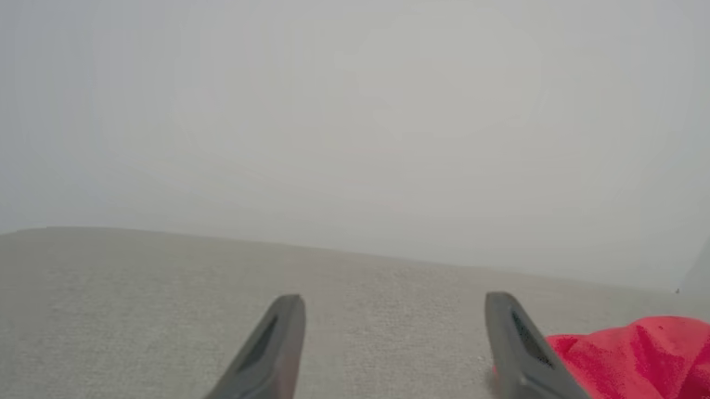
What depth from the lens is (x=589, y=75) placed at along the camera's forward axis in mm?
583

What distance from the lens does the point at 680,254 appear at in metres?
0.701

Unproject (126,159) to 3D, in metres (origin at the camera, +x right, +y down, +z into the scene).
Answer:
(-0.277, -0.049, 0.587)

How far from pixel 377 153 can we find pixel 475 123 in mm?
136

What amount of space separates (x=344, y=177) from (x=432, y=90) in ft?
0.525

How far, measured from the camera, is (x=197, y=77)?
0.546 meters

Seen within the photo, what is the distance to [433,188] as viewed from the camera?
2.101 feet

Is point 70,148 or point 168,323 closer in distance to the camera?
point 168,323

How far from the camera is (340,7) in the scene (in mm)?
524

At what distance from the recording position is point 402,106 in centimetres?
58.3

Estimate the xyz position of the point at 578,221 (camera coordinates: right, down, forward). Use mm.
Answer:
(350, 33, 686)

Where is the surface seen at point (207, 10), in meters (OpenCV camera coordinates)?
(-0.156, -0.201, 0.514)

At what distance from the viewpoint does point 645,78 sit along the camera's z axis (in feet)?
1.934

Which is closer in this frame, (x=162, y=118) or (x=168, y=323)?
(x=168, y=323)

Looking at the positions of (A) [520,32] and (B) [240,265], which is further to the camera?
(A) [520,32]

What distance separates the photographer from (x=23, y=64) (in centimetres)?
52.8

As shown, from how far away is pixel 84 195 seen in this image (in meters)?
0.605

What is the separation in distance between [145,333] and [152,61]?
1.062 ft

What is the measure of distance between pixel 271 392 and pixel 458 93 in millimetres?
550

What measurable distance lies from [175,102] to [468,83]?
35.2cm

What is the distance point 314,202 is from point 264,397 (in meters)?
0.558
